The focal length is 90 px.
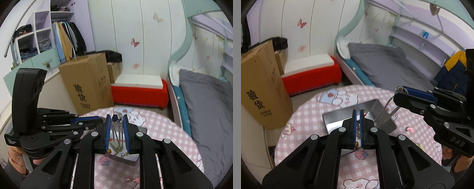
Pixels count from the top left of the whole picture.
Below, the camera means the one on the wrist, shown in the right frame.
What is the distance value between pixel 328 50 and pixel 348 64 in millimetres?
473

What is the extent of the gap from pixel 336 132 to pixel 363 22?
4.988 ft

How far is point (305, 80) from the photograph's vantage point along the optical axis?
0.918 metres

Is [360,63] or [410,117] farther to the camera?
[360,63]

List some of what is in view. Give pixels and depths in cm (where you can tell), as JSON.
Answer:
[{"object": "red bench", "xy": [310, 75], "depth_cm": 93.0}, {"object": "cardboard box", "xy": [262, 87]}, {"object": "grey blanket", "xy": [386, 65], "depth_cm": 98.6}, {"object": "round pink checked table", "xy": [310, 116], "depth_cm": 21.9}, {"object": "silver chain necklace", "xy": [393, 112]}, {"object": "silver metal tin", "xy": [334, 120], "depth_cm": 21.3}]

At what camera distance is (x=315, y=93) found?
111.0 cm

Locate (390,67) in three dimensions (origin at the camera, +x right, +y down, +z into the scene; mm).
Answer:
(365, -252, 971)

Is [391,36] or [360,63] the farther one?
[391,36]

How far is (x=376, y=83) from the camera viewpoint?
2.625 feet

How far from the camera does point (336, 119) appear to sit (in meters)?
0.214

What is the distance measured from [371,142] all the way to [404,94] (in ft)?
0.212

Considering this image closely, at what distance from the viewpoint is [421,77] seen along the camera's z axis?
98.3cm

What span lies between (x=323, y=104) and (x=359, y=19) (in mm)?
1338

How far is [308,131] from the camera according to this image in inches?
7.40

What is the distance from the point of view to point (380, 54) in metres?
1.178

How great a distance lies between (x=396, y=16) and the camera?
1.237 metres

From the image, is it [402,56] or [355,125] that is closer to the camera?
[355,125]

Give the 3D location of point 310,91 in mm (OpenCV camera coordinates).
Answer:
(-648, 17, 1119)
